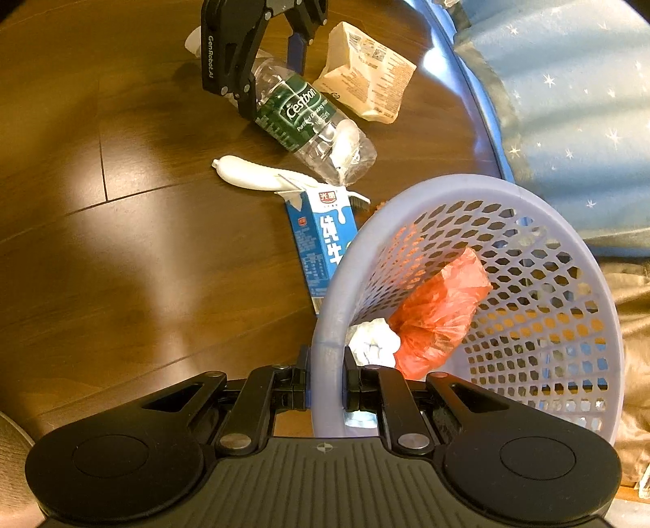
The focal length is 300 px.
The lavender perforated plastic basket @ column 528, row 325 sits 19.7 centimeters from the camera.
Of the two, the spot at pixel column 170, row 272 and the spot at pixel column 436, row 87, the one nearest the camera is the spot at pixel column 170, row 272.
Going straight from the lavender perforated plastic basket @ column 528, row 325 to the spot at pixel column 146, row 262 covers 30.6 centimeters.
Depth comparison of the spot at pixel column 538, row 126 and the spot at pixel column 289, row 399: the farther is the spot at pixel column 538, row 126.
